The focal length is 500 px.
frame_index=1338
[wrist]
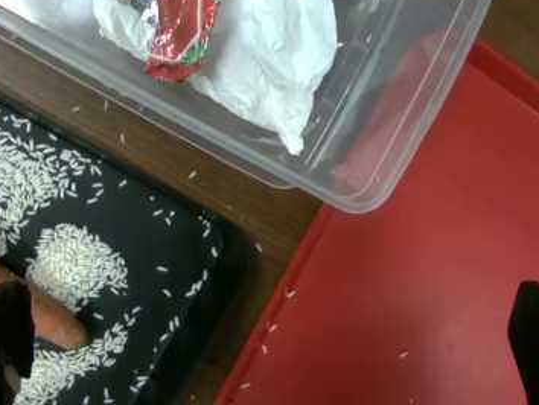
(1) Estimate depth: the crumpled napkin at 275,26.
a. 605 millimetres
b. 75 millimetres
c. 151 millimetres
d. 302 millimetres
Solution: d. 302 millimetres
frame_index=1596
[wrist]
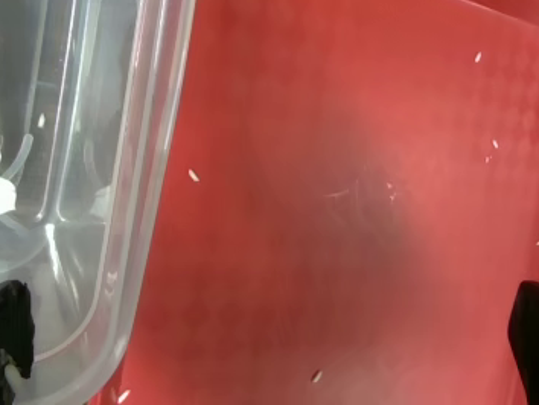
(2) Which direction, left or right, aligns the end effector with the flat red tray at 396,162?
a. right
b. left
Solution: a. right
